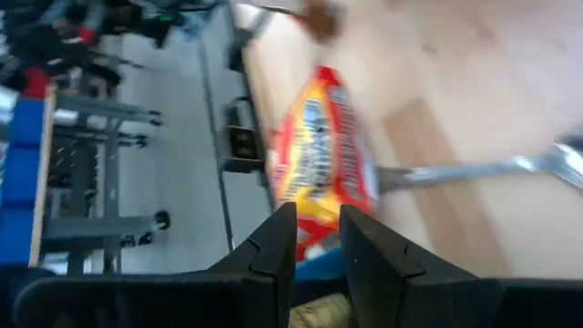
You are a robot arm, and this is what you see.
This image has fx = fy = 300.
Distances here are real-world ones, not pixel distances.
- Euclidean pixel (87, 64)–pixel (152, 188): 297 cm
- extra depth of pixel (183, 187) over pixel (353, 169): 238 cm
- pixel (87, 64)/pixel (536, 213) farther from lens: pixel (87, 64)
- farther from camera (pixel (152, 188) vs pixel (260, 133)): pixel (152, 188)
